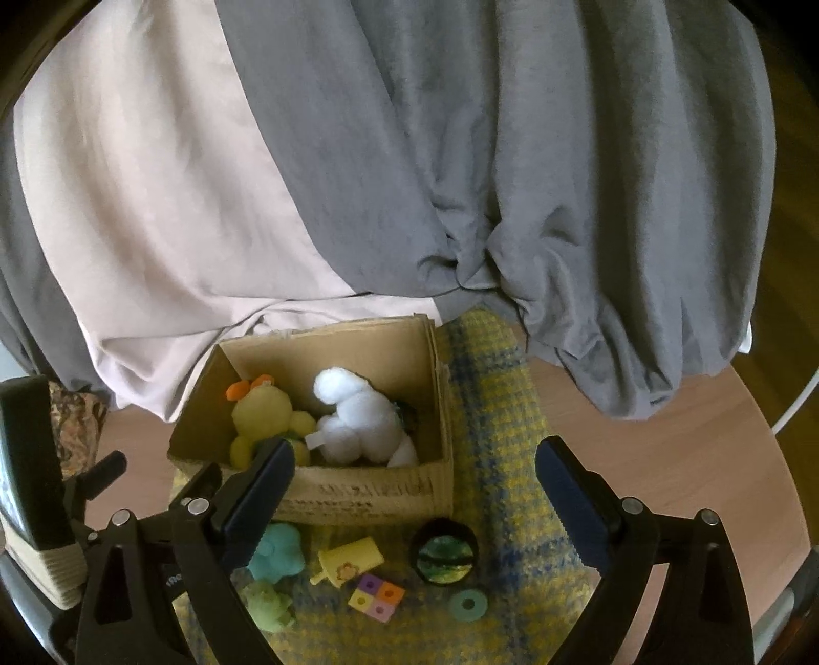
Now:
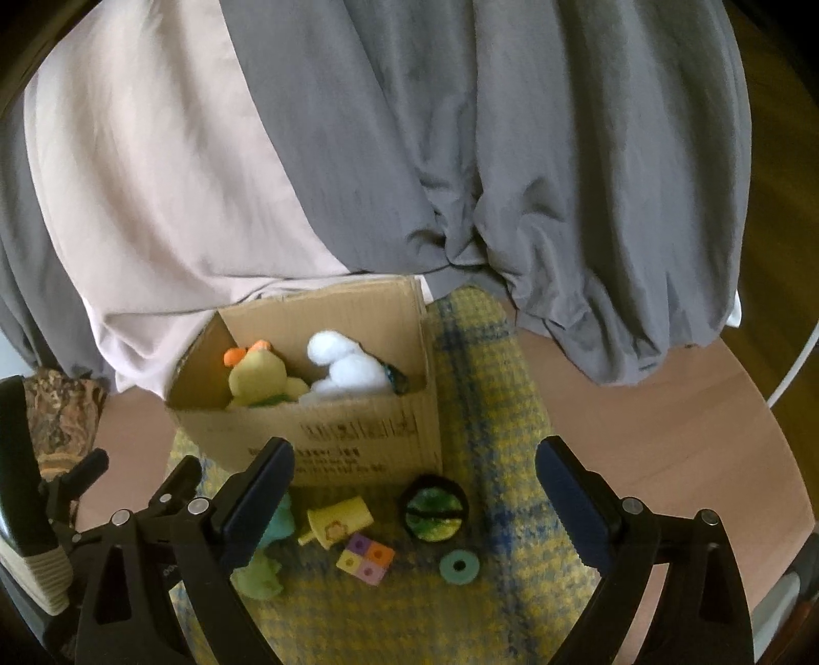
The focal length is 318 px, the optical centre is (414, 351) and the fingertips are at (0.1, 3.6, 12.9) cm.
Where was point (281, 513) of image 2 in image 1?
[290, 549]
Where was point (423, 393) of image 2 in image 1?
[440, 463]
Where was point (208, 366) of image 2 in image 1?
[210, 404]
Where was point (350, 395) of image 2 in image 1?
[360, 438]
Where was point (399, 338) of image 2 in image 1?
[410, 376]
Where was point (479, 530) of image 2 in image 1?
[488, 570]
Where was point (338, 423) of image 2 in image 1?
[352, 485]
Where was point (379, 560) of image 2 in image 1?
[390, 599]
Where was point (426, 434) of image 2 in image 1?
[441, 493]
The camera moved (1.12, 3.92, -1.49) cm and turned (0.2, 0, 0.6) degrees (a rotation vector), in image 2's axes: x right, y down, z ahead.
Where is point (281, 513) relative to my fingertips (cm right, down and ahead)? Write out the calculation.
In image 1: (290, 549)
Lens distortion: too large to triangulate
Depth: about 26.3 cm
Right of the camera: about -13.1 cm
Down from the camera: about 16.0 cm
From the fingertips = (right, down, depth) - fingertips = (-13.1, 16.0, 26.3) - (0.1, 3.6, 12.9) = (-13.2, 12.4, 13.4) cm
Between the fingers? no
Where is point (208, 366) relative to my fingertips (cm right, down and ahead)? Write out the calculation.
In image 1: (210, 404)
Lens distortion: too large to triangulate
Depth: about 27.8 cm
Right of the camera: about -21.4 cm
Down from the camera: about 1.6 cm
From the fingertips = (right, down, depth) - fingertips = (-21.4, 1.6, 27.8) - (0.1, 3.6, 12.9) = (-21.5, -2.0, 14.9) cm
Between the fingers? no
